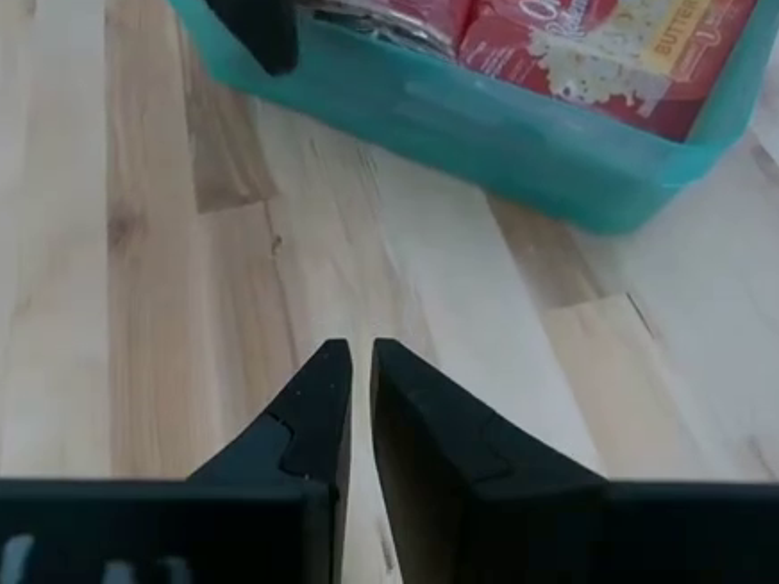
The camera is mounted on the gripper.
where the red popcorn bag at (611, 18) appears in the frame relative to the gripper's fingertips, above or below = above
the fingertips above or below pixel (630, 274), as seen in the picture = below
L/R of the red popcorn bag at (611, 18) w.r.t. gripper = right
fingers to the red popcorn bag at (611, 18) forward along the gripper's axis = 15 cm
